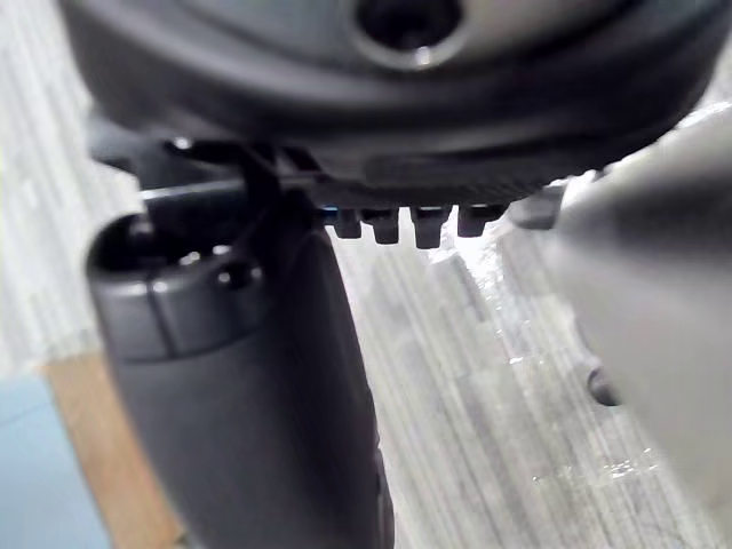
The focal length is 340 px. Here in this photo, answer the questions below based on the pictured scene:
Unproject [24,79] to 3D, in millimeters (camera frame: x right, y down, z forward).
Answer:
(-977, -570, 928)

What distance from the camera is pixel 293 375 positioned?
0.207 feet

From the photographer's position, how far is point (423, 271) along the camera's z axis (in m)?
0.660

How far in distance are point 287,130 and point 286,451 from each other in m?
0.056

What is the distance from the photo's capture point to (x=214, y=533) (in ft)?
0.215

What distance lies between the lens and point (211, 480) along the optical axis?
0.207ft

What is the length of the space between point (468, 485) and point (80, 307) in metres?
1.123

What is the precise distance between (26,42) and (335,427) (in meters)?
1.442

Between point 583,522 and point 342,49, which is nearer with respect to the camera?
point 342,49

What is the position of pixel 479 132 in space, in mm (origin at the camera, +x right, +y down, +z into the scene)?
(17, -24, 55)

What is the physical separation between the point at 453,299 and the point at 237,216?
2.032 ft

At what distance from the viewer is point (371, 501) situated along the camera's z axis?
80 millimetres

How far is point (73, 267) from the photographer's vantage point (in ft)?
3.202

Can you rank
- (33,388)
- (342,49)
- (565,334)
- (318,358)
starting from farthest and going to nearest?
(33,388)
(565,334)
(318,358)
(342,49)

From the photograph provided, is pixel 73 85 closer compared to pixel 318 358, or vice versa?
pixel 318 358

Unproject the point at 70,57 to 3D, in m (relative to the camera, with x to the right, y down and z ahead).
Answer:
(-0.781, -0.580, 0.865)

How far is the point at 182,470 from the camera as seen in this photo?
0.063 metres

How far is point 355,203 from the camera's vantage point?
0.265 feet

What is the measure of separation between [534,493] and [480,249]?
0.485 m

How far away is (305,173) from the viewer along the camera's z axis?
0.212ft

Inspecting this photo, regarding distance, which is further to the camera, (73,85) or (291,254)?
(73,85)

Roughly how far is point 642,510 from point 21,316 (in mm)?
1626

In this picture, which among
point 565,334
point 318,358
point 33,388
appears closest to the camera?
point 318,358
